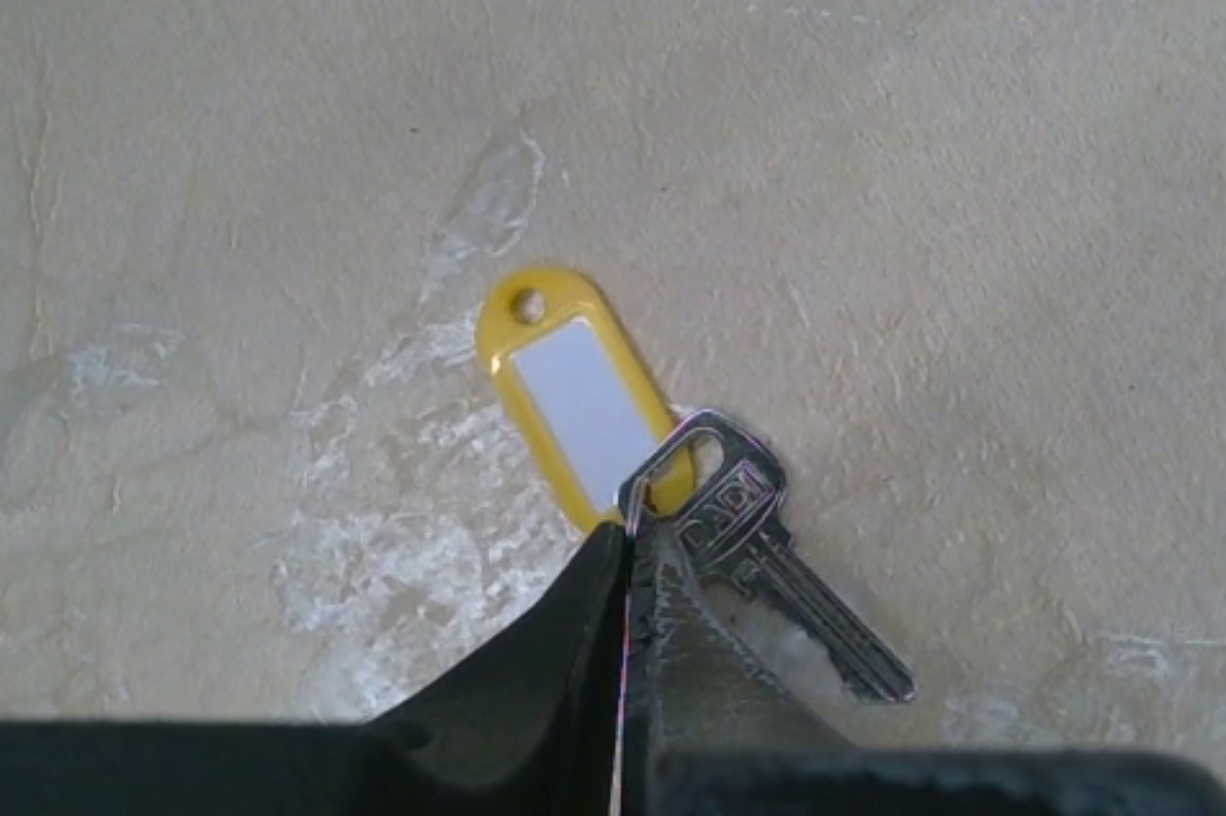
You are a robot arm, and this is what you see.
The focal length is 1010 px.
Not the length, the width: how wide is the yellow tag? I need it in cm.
2.3 cm.

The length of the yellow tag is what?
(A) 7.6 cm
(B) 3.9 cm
B

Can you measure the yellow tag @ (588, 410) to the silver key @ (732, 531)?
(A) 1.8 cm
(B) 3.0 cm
B

